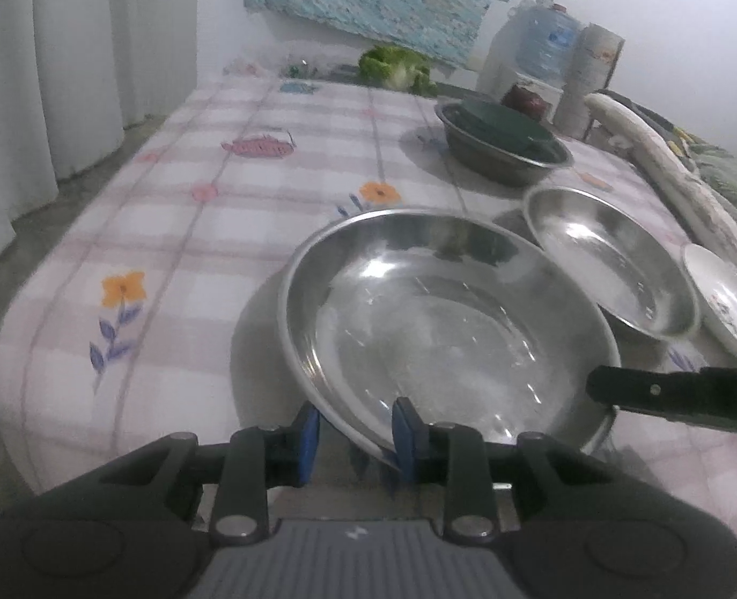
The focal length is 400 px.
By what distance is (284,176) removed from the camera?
0.336 metres

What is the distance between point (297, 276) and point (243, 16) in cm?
218.9

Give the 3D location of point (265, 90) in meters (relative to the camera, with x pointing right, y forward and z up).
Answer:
(-0.143, 0.497, 0.296)

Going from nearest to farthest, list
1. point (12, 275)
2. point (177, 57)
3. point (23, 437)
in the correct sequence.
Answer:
point (23, 437) < point (12, 275) < point (177, 57)

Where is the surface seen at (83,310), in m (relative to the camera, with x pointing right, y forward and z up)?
(-0.172, 0.197, -0.005)

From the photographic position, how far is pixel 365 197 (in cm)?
33.4

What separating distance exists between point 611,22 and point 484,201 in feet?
7.157

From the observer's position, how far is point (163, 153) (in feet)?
1.122

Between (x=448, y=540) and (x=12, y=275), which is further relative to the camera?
(x=12, y=275)

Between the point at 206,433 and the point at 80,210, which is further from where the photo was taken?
the point at 80,210

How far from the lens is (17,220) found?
35.84 inches

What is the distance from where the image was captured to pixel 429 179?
0.377 metres

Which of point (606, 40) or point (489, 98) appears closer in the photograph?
point (489, 98)

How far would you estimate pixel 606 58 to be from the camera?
1550mm

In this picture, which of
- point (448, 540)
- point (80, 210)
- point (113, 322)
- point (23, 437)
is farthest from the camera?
point (80, 210)

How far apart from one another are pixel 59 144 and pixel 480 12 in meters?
2.007

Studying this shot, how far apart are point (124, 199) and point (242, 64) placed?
1.903m

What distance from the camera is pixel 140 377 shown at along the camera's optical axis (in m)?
0.178

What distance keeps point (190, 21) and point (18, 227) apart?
1046 mm

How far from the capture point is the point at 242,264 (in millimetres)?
251

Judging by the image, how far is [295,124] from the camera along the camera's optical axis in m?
0.423

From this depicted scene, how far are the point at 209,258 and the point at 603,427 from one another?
0.817 feet

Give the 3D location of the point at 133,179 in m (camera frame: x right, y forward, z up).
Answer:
(-0.211, 0.305, 0.111)
